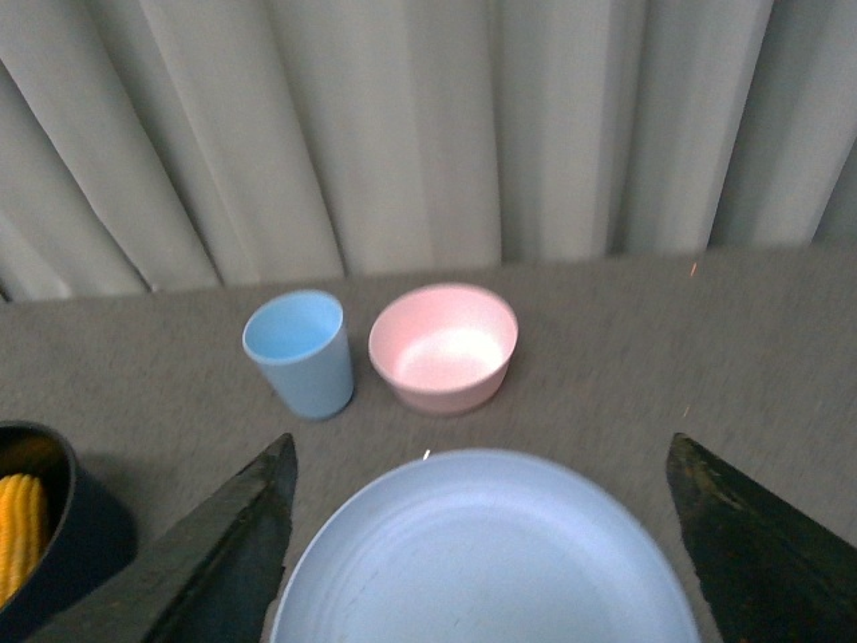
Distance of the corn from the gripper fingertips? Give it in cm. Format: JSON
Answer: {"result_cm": 41.7}
